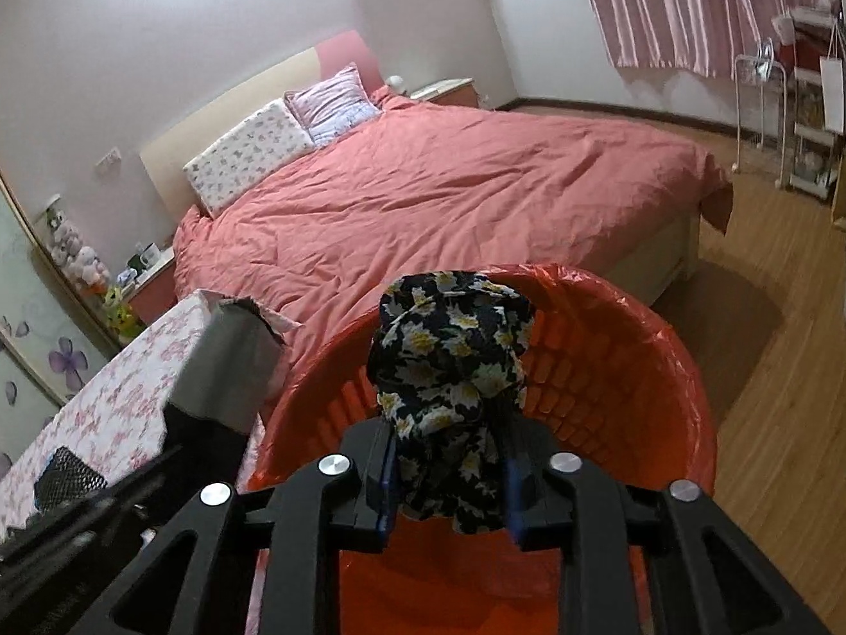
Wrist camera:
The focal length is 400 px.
**the dark floral cloth at x=450, y=342, width
Use millimetres.**
32 mm.

**Estimate the real-world distance between the wrapper at x=228, y=367 and the dark floral cloth at x=450, y=342. Use millimetres.**
103 mm.

